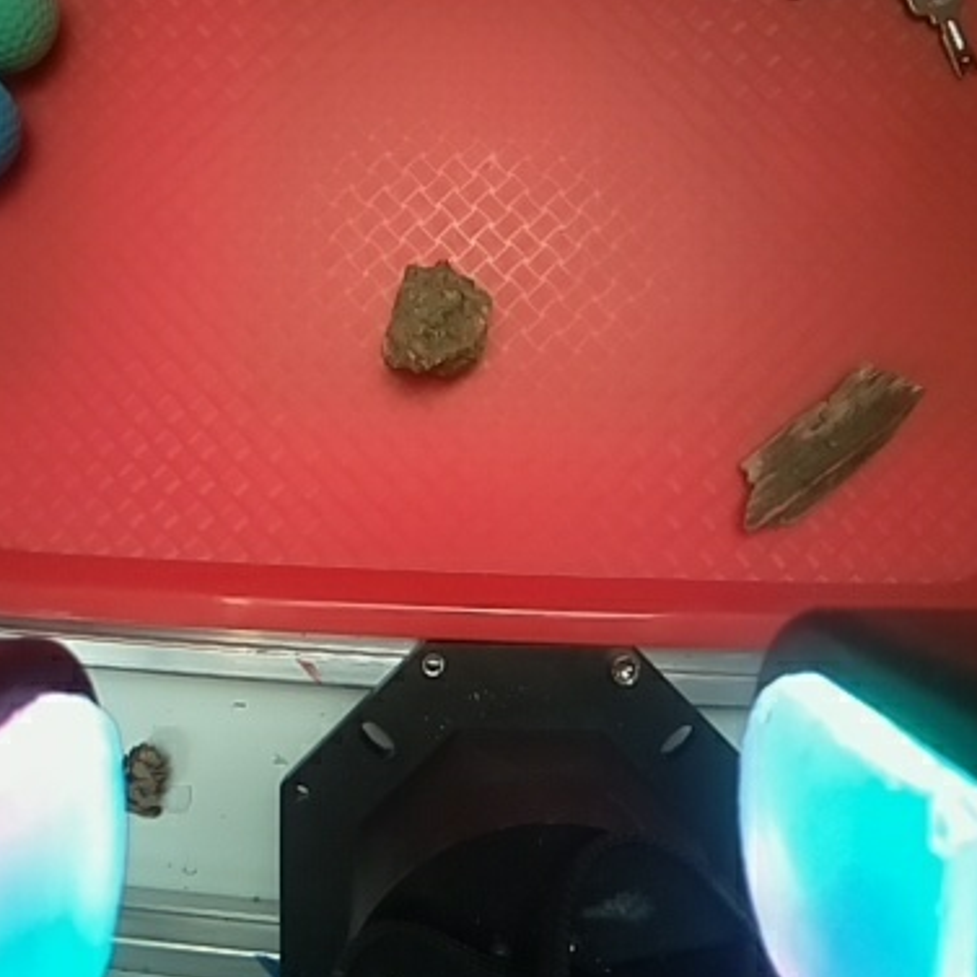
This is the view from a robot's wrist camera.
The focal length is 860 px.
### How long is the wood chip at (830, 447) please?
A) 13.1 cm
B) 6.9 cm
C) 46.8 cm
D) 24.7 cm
B) 6.9 cm

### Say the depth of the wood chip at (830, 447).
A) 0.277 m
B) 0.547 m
A) 0.277 m

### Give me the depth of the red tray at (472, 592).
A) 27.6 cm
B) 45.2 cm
A) 27.6 cm

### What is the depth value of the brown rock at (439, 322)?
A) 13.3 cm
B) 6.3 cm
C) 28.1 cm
C) 28.1 cm

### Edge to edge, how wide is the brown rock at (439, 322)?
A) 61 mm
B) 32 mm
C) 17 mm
B) 32 mm

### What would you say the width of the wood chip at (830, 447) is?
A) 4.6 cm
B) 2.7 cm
B) 2.7 cm

